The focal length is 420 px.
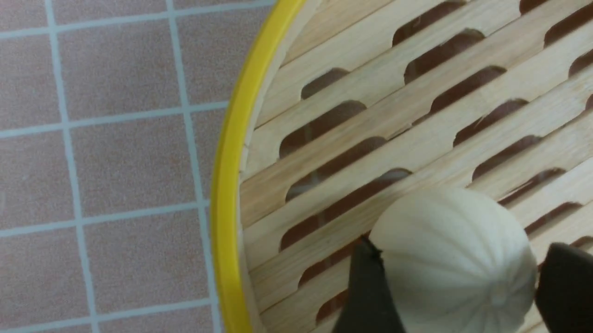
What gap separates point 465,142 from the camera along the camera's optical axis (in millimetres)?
140

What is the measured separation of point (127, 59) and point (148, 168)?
4.5cm

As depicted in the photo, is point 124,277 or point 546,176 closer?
point 546,176

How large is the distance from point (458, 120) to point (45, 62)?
16.0cm

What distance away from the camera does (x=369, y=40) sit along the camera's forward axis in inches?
5.45

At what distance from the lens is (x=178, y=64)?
171 millimetres

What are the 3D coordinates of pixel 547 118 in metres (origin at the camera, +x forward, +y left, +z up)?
(0.141, -0.083, 0.018)

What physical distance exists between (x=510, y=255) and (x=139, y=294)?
0.135m

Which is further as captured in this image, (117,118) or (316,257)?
(117,118)

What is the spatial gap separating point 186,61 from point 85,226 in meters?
0.077

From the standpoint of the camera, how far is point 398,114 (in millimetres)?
139

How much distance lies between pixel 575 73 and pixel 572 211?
0.047 m

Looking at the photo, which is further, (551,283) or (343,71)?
(343,71)

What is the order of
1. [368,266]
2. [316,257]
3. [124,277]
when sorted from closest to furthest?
[368,266]
[316,257]
[124,277]

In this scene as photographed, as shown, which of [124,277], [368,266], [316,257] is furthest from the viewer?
[124,277]

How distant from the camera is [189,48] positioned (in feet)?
0.563

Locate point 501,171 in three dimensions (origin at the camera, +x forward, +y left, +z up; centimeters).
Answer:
(14.0, -6.7, 0.0)

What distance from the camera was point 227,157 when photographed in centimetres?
10.9

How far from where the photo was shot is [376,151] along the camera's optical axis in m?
0.138

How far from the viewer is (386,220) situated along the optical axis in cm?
12.1

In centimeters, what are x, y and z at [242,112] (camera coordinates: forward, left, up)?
(11.0, 1.5, 1.6)

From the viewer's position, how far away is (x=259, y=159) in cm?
13.6

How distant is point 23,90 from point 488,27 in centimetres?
17.6
